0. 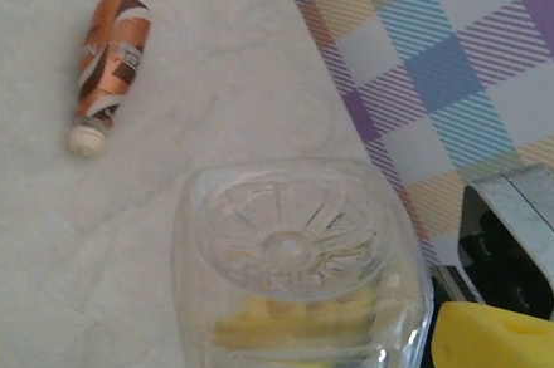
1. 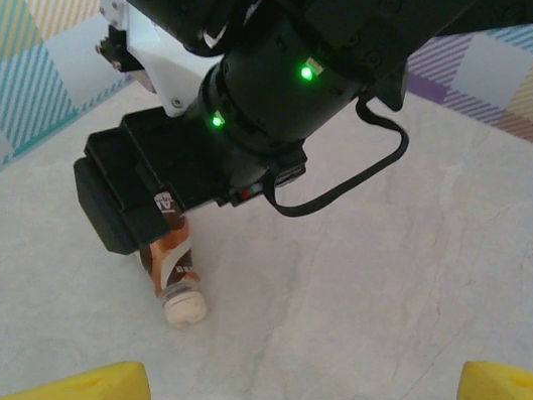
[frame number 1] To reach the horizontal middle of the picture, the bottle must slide right.
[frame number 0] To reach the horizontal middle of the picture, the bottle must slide right.
